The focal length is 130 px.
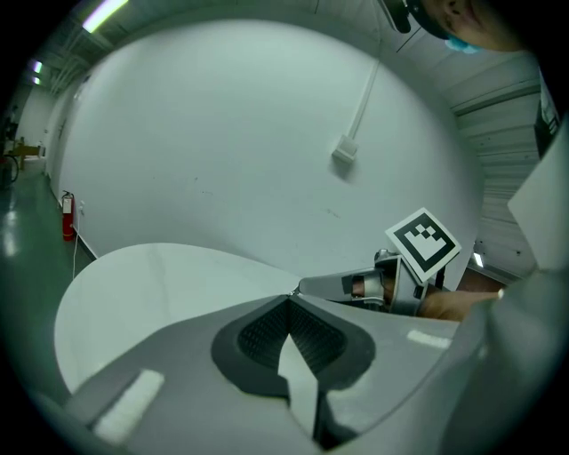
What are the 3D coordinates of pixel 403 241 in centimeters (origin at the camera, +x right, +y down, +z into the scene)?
(11.7, 1.2, 10.8)

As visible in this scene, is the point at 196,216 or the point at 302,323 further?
the point at 196,216

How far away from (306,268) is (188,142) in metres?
0.767

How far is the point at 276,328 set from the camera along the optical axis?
0.083 metres

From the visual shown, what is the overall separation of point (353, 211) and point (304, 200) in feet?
0.737

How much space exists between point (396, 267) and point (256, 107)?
67.6 cm

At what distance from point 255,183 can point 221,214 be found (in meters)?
0.187

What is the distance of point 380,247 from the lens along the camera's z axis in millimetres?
591

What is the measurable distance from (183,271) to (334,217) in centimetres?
56.2

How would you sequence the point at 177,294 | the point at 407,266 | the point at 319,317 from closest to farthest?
the point at 319,317, the point at 407,266, the point at 177,294

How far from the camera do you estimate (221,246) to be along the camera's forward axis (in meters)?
0.539

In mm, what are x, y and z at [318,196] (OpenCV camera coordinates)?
(134, -133, 525)

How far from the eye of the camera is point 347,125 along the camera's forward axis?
0.468 meters

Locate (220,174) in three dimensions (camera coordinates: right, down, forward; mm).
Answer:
(-259, -220, 484)

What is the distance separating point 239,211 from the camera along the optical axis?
0.517 metres

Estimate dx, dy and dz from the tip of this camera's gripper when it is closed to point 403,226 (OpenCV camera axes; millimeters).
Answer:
(118, -57, 6)

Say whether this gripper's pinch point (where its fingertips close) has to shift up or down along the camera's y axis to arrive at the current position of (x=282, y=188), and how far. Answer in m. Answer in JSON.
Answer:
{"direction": "up", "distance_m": 0.213}

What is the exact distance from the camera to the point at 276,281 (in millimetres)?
469

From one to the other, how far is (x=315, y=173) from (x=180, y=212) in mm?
601

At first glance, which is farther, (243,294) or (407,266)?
(243,294)

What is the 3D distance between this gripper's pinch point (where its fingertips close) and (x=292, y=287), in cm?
39.8

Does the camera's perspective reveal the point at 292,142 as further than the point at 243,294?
Yes

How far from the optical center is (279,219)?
21.01 inches

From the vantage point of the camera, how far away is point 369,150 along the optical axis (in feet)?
1.624

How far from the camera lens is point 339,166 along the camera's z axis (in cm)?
50.5

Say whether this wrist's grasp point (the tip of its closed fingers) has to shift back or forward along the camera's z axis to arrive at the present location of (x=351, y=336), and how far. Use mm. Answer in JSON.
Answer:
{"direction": "back", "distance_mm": 62}

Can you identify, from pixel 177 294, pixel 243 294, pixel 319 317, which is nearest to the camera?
pixel 319 317
